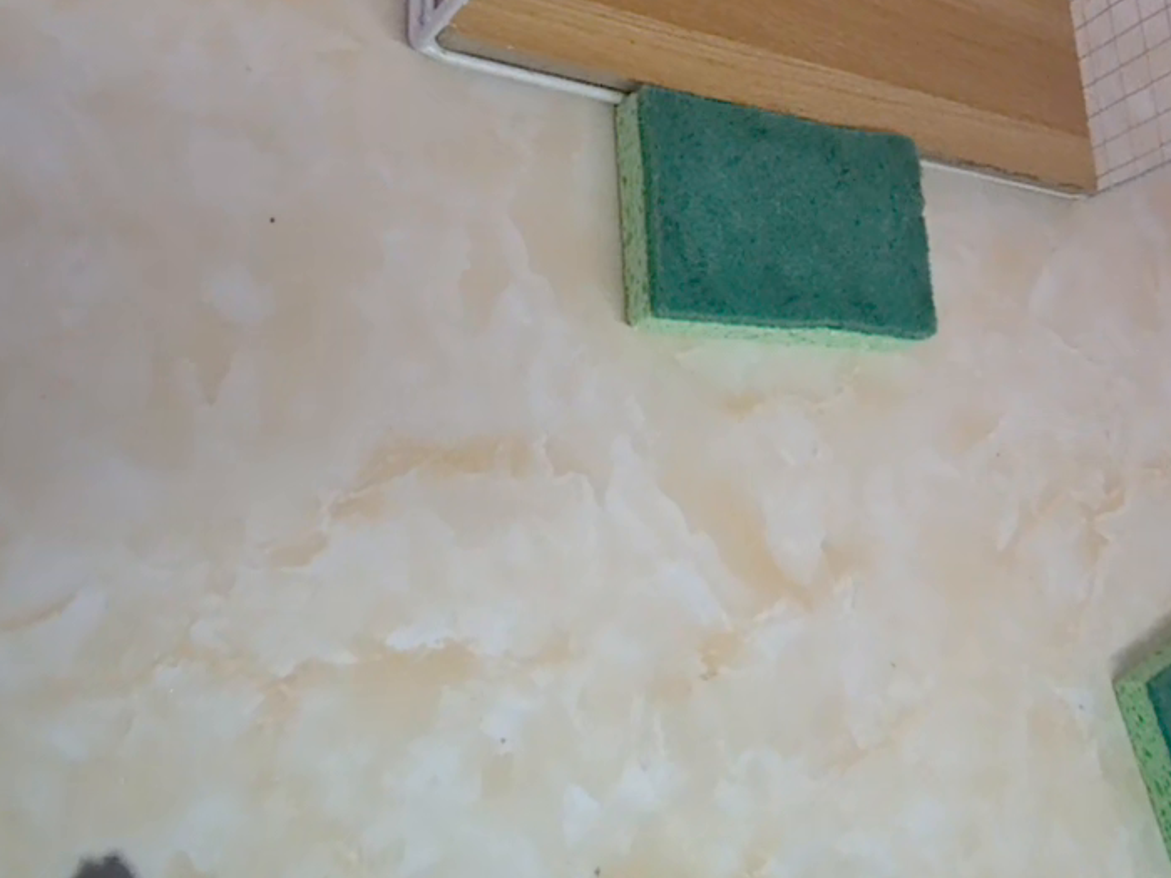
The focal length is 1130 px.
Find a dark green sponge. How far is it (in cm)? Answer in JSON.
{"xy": [770, 209], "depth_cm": 36.8}
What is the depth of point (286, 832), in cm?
26.4
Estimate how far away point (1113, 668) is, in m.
0.432
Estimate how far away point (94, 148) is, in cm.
27.7
